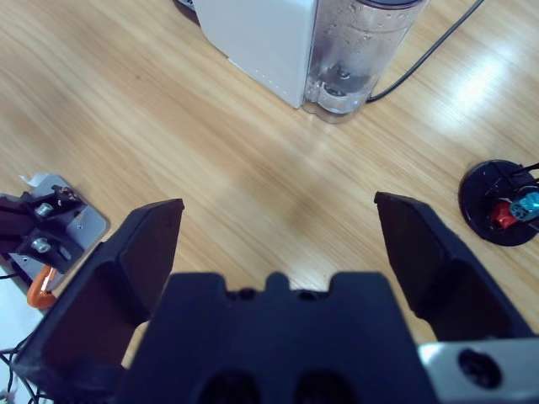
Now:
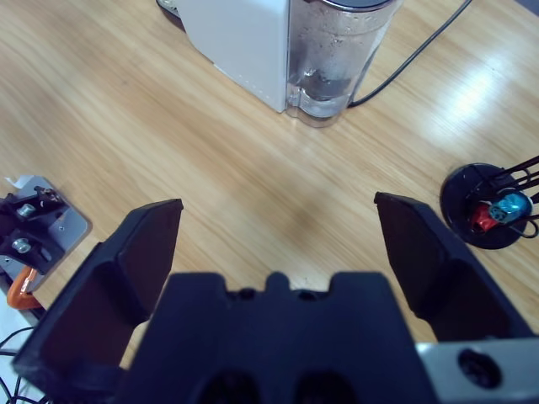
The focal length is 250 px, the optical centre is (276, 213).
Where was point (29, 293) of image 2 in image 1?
[49, 292]
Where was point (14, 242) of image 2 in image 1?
[34, 242]
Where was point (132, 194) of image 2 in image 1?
[149, 191]
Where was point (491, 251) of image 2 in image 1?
[508, 248]
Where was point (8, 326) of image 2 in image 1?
[27, 325]
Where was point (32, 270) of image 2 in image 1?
[52, 269]
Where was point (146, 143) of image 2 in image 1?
[162, 140]
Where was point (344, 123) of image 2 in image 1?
[362, 118]
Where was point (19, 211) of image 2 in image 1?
[37, 211]
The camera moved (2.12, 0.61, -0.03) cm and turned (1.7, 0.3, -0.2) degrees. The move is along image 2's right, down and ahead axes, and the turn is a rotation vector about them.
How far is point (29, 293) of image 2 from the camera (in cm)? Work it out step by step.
Same point in image 1: (49, 292)
Lens distortion: too large to triangulate
Depth by eye ≈ 29.4 cm
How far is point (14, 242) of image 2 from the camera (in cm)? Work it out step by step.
Same point in image 1: (34, 242)
Lens distortion: too large to triangulate
Depth by eye ≈ 26.9 cm
